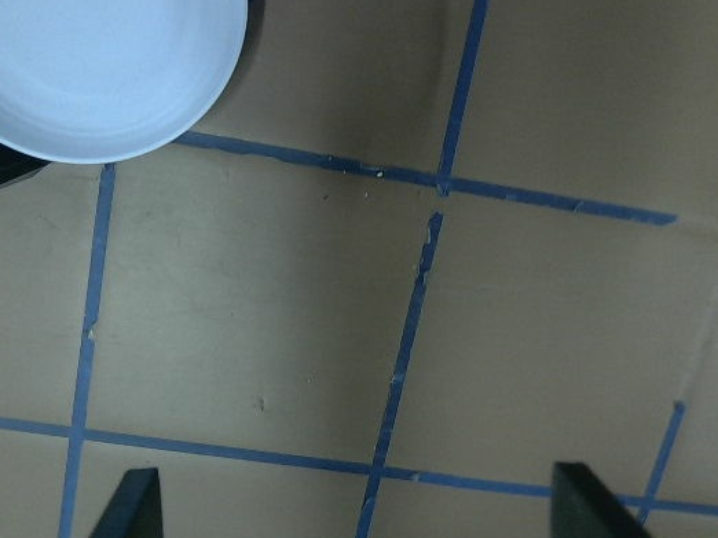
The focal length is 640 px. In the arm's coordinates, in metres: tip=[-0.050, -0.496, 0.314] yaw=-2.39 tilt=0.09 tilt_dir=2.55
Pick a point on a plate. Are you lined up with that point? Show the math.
Plate: at (81, 40)
Spot straight below the gripper: (311, 244)
Error right in the picture: about -0.148 m
Error up in the picture: about 0.145 m
Picture right, in the arm's axes = (cos(yaw), sin(yaw)) = (cos(-2.39), sin(-2.39)) = (-0.731, -0.683)
Picture up, in the arm's axes = (-sin(yaw), cos(yaw)) = (0.683, -0.731)
Move = error right * picture right + error up * picture up = -0.148 * (-0.731, -0.683) + 0.145 * (0.683, -0.731) = (0.207, -0.005) m
Goal = tip + move = (-0.050, -0.496) + (0.207, -0.005) = (0.157, -0.501) m
Length of the move = sqrt(0.207^2 + (-0.005)^2) = 0.207 m
Lined up (within 0.02 m)? 0.207 >= 0.02, so no
